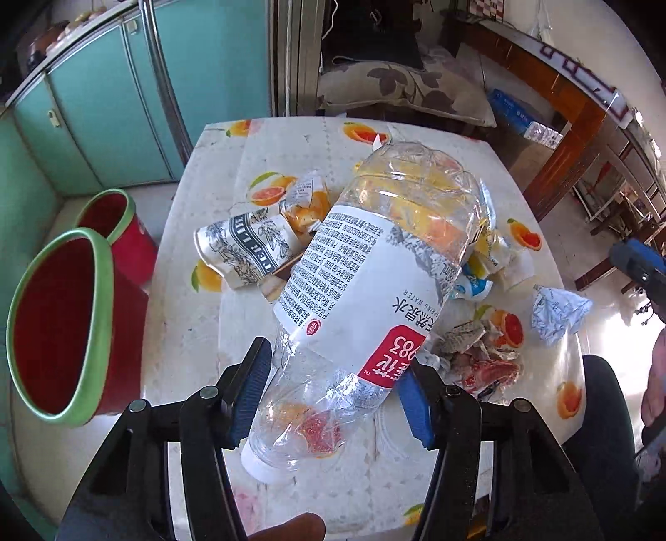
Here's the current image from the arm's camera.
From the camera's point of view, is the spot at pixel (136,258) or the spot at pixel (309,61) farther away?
spot at pixel (136,258)
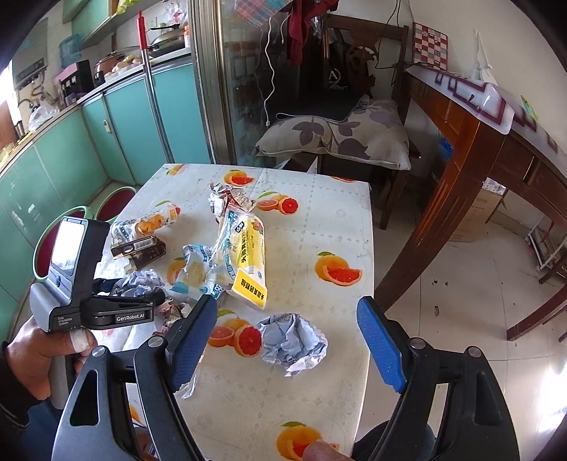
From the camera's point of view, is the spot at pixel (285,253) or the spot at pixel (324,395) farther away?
spot at pixel (285,253)
